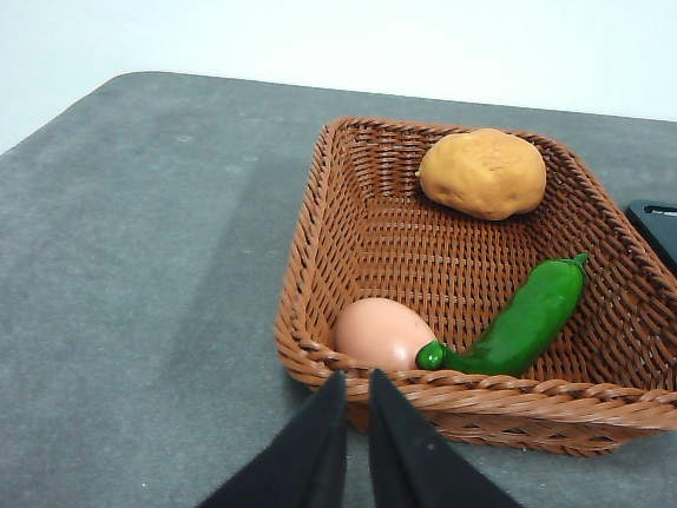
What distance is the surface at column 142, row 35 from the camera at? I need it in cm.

68.9 cm

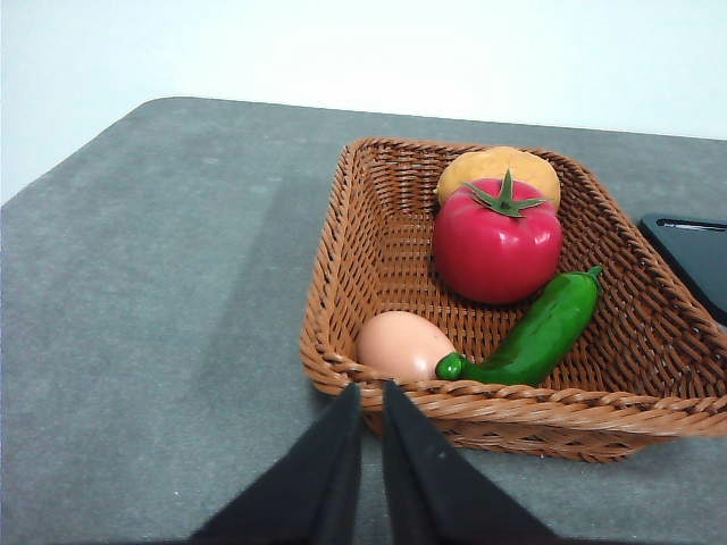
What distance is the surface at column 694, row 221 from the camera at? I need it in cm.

48.7 cm

